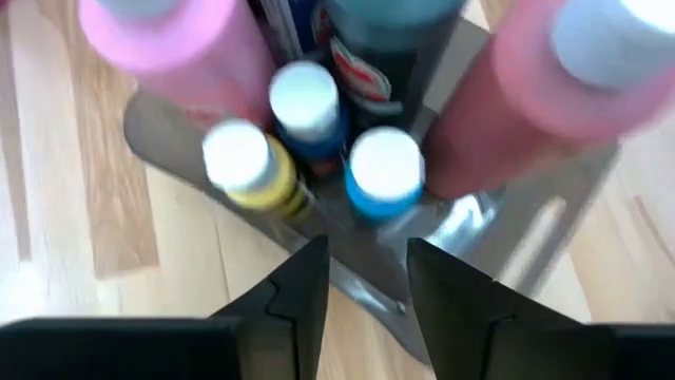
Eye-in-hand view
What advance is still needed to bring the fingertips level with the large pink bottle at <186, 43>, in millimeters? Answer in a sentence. Moving straight along its axis, the tool tip reaches the level of the large pink bottle at <186, 43> after 13 mm.
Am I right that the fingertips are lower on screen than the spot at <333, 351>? No.
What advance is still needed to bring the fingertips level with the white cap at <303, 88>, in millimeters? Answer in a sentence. Moving straight along its axis, the tool tip reaches the level of the white cap at <303, 88> after 47 mm.
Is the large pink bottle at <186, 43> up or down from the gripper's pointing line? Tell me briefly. It's up.
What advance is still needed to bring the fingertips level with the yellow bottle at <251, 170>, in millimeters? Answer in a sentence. Moving straight along its axis, the tool tip reaches the level of the yellow bottle at <251, 170> after 30 mm.
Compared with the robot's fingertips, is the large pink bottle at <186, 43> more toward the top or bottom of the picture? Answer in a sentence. The large pink bottle at <186, 43> is nearer the top of the picture than the robot's fingertips.
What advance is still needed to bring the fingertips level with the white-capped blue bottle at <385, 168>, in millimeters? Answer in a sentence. Moving straight along its axis, the tool tip reaches the level of the white-capped blue bottle at <385, 168> after 29 mm.
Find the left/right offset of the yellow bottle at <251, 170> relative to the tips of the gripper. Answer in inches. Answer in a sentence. The left-right offset of the yellow bottle at <251, 170> with respect to the end effector is 1.7 in to the left.
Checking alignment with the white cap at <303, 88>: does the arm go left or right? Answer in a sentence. To grasp the white cap at <303, 88>, the jaws have to slide left.
